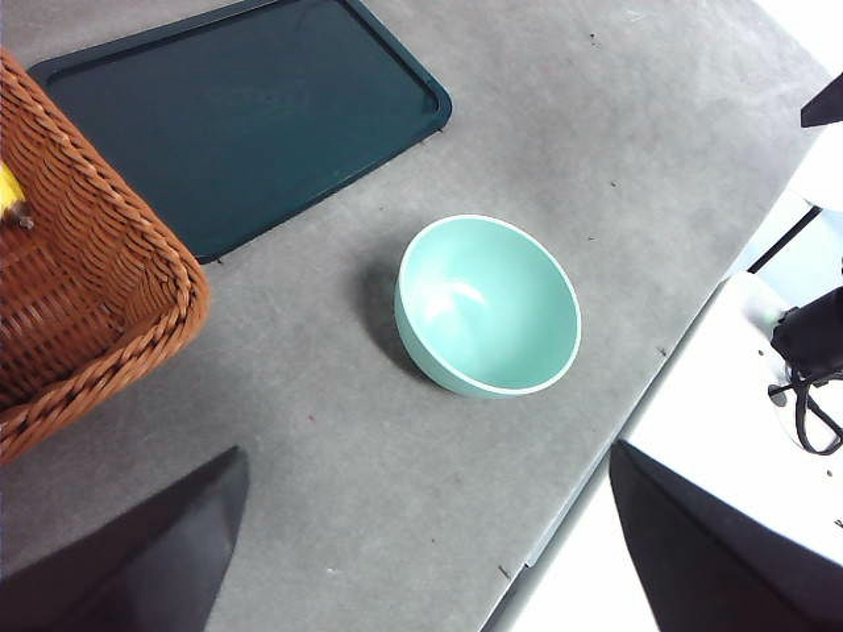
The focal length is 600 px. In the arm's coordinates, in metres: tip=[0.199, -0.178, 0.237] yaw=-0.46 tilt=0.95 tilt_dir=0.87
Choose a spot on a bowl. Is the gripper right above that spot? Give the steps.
Bowl: pixel (488, 307)
Where the gripper would land: (300, 594)
Offset right in the picture: about 0.108 m
Offset up in the picture: about 0.184 m
Picture right, in the arm's axes = (cos(yaw), sin(yaw)) = (cos(-0.46), sin(-0.46)) = (0.896, -0.444)
Picture up, in the arm's axes = (-sin(yaw), cos(yaw)) = (0.444, 0.896)
Move = offset right * picture right + offset up * picture up = 0.108 * (0.896, -0.444) + 0.184 * (0.444, 0.896) = (0.178, 0.117) m
Target = tip + move = (0.199, -0.178) + (0.178, 0.117) = (0.377, -0.061) m
Length of the move = sqrt(0.178^2 + 0.117^2) = 0.213 m
Lined up (within 0.02 m)? 0.213 >= 0.02, so no
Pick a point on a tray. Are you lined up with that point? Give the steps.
Tray: pixel (252, 119)
Where the gripper would land: (300, 594)
Offset right in the picture: about -0.069 m
Offset up in the picture: about 0.294 m
Picture right, in the arm's axes = (cos(yaw), sin(yaw)) = (cos(-0.46), sin(-0.46)) = (0.896, -0.444)
Picture up, in the arm's axes = (-sin(yaw), cos(yaw)) = (0.444, 0.896)
Move = offset right * picture right + offset up * picture up = -0.069 * (0.896, -0.444) + 0.294 * (0.444, 0.896) = (0.069, 0.294) m
Target = tip + move = (0.199, -0.178) + (0.069, 0.294) = (0.268, 0.116) m
Length of the move = sqrt(0.069^2 + 0.294^2) = 0.302 m
Lined up (within 0.02 m)? 0.302 >= 0.02, so no
